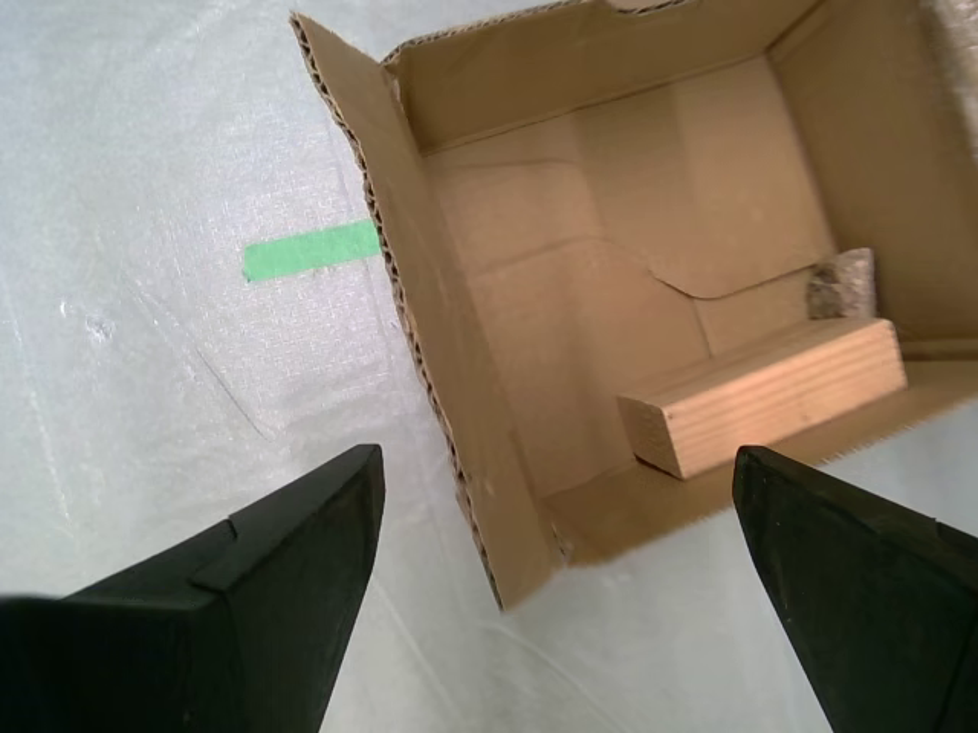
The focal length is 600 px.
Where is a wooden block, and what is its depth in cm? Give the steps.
Pixel: (769, 390)
Opposite edges: (631, 445), (895, 336)
Size in pixels = √((895 - 631)² + (445 - 336)²) = 286 px
True size ≈ 12.4 cm
Distance = focal length · true size / size in pixels = 600 · 12.4 / 286 = 26.0 cm
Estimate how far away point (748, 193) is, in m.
0.310
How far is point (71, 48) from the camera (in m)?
0.271
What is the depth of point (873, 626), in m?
0.071
